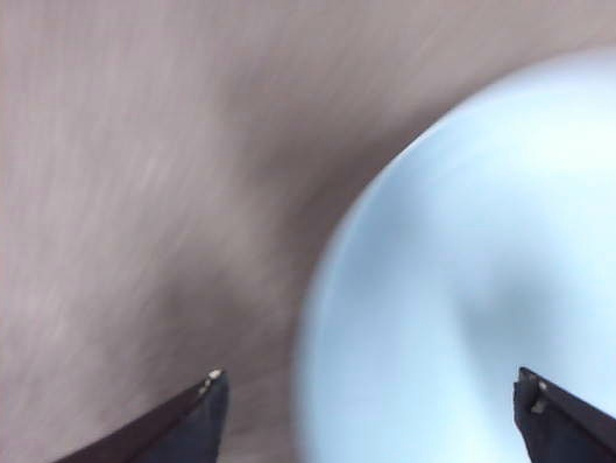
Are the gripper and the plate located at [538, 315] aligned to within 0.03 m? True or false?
False.
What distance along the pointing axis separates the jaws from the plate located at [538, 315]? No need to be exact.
0.07 m.
